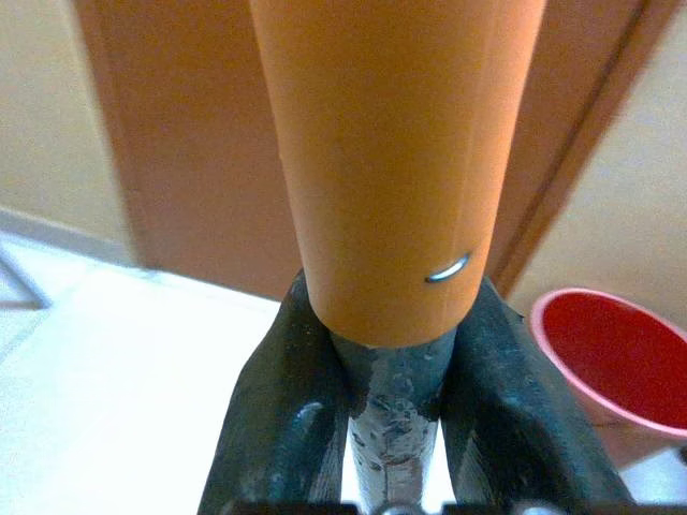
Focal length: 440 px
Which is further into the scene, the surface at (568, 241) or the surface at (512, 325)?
the surface at (568, 241)
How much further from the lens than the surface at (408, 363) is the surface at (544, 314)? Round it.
~70 centimeters
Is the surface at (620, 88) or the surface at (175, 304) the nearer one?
the surface at (620, 88)
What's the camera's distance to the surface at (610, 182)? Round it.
~70 centimeters
